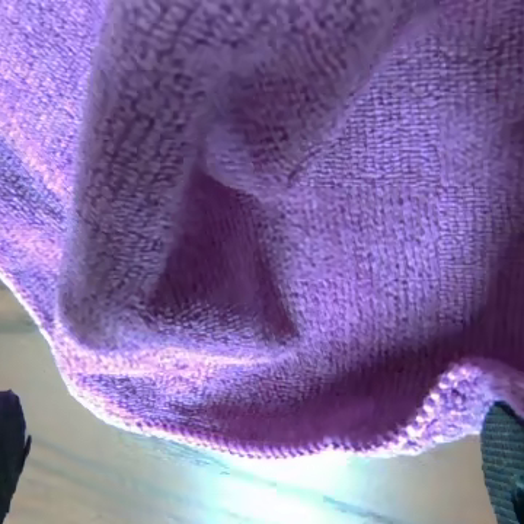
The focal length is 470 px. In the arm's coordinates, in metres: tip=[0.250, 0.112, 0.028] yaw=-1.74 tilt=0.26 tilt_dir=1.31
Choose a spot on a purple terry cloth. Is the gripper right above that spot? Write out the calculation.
Purple terry cloth: at (335, 213)
Where the gripper would land: (277, 355)
Offset right in the picture ≈ 0.010 m
Offset up in the picture ≈ 0.035 m
Picture right, in the arm's axes = (cos(yaw), sin(yaw)) = (cos(-1.74), sin(-1.74)) = (-0.168, -0.986)
Picture up, in the arm's axes = (-sin(yaw), cos(yaw)) = (0.986, -0.168)
Move = offset right × picture right + offset up × picture up = 0.010 × (-0.168, -0.986) + 0.035 × (0.986, -0.168) = (0.033, -0.016) m
Target = tip + move = (0.250, 0.112) + (0.033, -0.016) = (0.283, 0.096) m
Length of the move = √(0.033² + (-0.016)²) = 0.037 m
Lined up (within 0.02 m)? 0.037 ≥ 0.02, so no
